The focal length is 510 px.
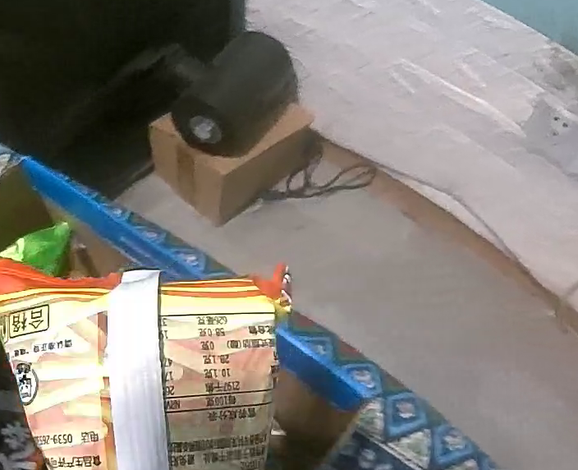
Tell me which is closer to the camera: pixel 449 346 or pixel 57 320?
pixel 57 320

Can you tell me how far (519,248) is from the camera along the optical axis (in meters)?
0.815

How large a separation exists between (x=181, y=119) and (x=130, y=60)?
12.1cm

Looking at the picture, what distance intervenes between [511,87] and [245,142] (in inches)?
16.32

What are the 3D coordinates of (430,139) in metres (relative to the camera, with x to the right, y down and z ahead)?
(0.236, -0.162, 0.806)

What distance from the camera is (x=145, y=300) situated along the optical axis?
0.305ft

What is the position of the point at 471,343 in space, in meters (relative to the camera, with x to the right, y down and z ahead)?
(0.297, 0.156, 0.762)

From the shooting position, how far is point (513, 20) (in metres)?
0.592

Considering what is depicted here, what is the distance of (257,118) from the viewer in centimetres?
79.4

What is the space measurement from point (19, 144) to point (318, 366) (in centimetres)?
58.6

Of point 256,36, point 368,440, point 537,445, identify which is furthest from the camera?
point 256,36

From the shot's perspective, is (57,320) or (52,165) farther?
(52,165)

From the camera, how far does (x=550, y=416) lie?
70.5 centimetres

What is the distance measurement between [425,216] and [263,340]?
0.835m

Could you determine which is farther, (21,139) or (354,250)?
(354,250)

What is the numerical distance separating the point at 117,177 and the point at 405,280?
509 millimetres

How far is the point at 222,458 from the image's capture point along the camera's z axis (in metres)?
0.091

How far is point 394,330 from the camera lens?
75.7cm

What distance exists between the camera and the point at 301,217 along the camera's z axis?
2.852 feet

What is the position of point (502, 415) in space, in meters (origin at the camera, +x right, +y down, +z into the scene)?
(0.342, 0.249, 0.696)

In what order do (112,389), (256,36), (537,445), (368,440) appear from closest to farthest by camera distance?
1. (112,389)
2. (368,440)
3. (537,445)
4. (256,36)

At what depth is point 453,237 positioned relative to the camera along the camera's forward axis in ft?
2.880

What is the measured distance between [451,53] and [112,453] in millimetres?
732
